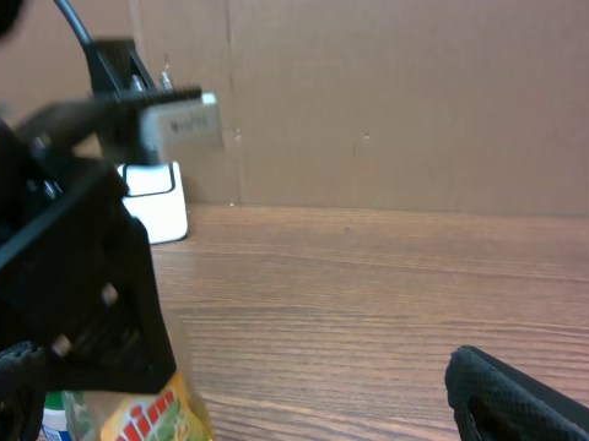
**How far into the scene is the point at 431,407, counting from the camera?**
304 millimeters

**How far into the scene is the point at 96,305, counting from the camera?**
124 millimeters

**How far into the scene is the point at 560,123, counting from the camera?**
544 millimeters

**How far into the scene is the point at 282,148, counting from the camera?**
606 millimeters

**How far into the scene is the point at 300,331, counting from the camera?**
377 millimeters

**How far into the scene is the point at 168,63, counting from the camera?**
572 millimeters

